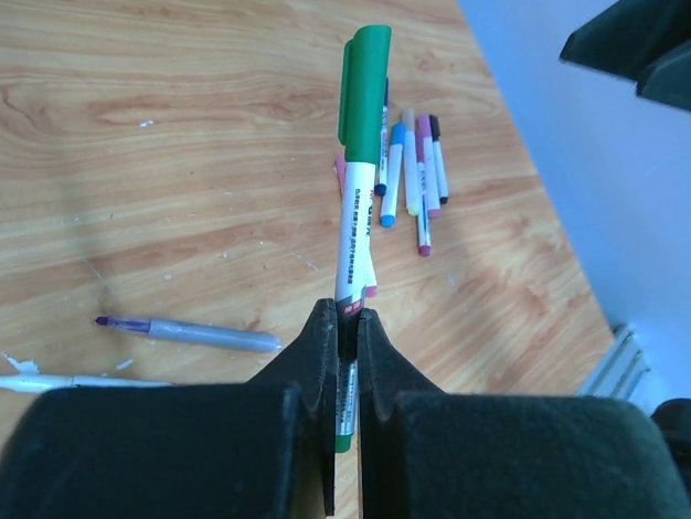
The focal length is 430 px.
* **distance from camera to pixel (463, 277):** 0.429 m.
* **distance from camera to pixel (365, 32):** 0.133 m.
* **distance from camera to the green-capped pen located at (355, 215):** 0.139 m.
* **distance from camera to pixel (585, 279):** 0.602 m.
